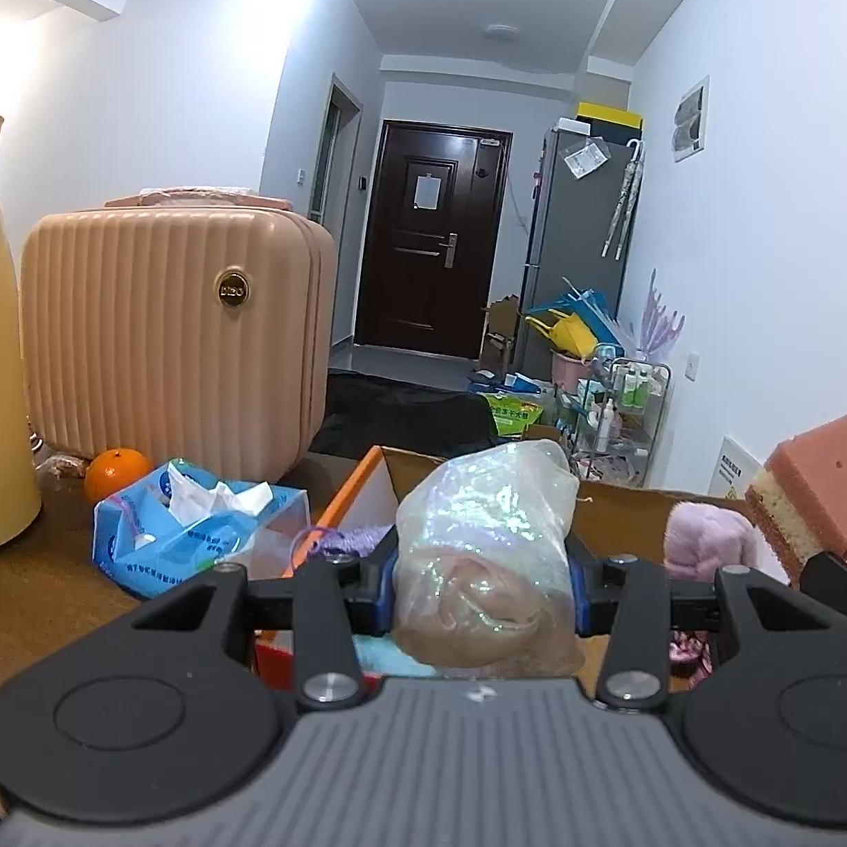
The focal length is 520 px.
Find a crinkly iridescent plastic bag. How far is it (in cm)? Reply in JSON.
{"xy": [486, 557], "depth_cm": 11.0}
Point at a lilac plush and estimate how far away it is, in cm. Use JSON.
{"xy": [707, 550], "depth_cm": 28.6}
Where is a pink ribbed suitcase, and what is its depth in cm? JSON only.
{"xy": [175, 328], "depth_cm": 34.4}
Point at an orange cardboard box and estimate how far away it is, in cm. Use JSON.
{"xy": [353, 484], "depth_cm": 31.2}
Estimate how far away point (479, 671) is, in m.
0.11
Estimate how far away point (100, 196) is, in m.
2.21
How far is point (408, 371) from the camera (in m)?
4.24
